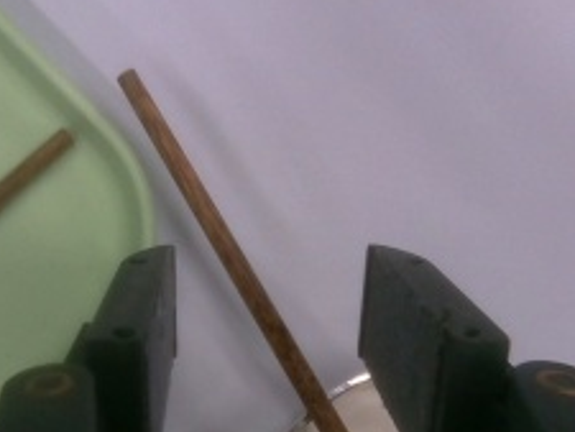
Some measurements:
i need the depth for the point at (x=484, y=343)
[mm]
Looks like 71mm.

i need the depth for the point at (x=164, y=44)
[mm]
Looks like 141mm.

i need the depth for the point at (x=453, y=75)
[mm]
Looks like 163mm.

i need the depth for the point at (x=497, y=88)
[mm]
Looks like 166mm.

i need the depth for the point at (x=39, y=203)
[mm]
Looks like 127mm.

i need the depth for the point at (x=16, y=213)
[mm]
Looks like 125mm.

